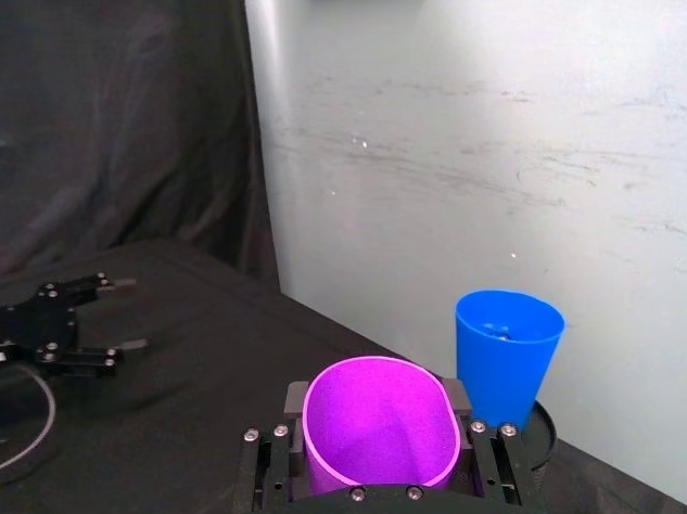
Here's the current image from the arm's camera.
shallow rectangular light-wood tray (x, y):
Can't see any shallow rectangular light-wood tray
can see the blue cup:
True
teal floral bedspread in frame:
False
purple cup pixel:
x=377, y=424
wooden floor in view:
False
distance to the spot at x=175, y=315 minus distance to the spot at x=459, y=337:
13.3 inches
